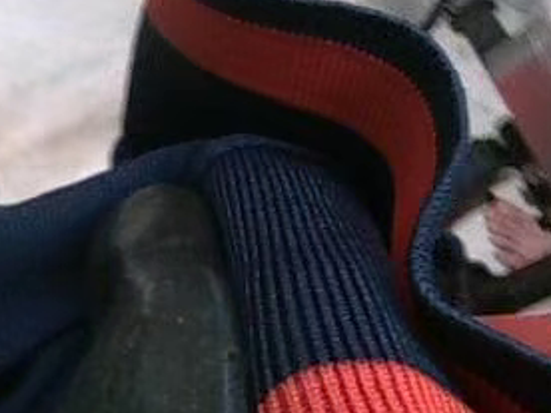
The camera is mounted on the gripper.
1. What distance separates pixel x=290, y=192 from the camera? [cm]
7.9 centimetres
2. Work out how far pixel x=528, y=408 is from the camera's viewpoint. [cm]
6.7 centimetres
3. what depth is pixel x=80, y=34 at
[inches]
39.3 inches
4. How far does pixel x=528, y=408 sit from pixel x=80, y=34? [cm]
99.8 centimetres
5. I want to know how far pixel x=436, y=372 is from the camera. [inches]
2.5 inches
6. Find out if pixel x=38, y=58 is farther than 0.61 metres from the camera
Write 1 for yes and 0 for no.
1
